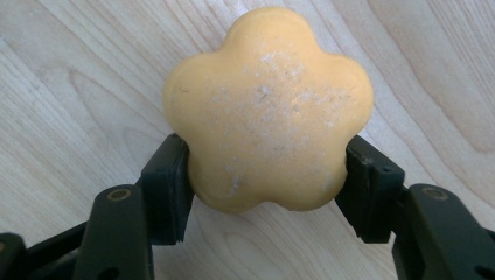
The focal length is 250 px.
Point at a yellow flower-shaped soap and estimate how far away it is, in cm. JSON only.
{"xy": [269, 98], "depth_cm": 7.1}
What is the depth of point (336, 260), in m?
0.13
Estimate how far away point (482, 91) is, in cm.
11.4
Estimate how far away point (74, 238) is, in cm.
6.4
